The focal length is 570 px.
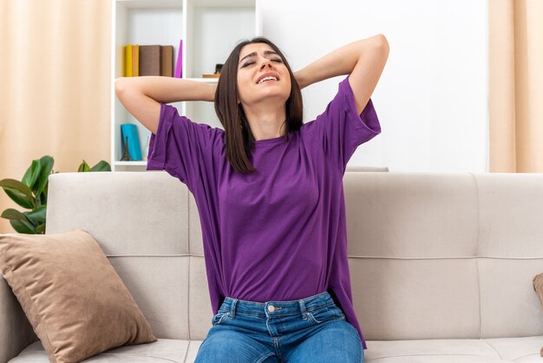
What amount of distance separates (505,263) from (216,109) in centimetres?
104

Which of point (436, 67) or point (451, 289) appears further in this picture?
point (436, 67)

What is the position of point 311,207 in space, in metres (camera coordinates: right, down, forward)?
(0.11, 0.07, 1.51)

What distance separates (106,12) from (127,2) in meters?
0.27

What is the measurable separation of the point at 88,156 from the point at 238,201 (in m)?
2.11

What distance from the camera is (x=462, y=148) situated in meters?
3.24

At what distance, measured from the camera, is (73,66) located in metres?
3.36

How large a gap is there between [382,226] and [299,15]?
181 cm

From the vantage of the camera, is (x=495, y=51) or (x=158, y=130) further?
(x=495, y=51)

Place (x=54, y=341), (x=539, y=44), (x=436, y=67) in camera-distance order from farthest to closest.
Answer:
(x=436, y=67) > (x=539, y=44) > (x=54, y=341)

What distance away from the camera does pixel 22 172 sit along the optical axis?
3264mm

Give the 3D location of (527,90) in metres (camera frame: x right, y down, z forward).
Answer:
(1.28, -0.45, 2.85)

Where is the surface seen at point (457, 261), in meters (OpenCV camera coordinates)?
(0.60, 0.26, 1.83)

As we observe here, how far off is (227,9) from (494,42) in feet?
4.84

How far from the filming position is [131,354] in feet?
5.18

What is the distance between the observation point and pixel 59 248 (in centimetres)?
163

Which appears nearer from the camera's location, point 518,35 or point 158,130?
point 158,130

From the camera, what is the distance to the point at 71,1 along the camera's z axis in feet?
11.0

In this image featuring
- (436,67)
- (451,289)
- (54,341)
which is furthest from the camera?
(436,67)

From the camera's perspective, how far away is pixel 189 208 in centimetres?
184

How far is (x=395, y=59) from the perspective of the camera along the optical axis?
323 cm

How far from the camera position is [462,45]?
10.6 ft

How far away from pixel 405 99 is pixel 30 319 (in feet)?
7.78
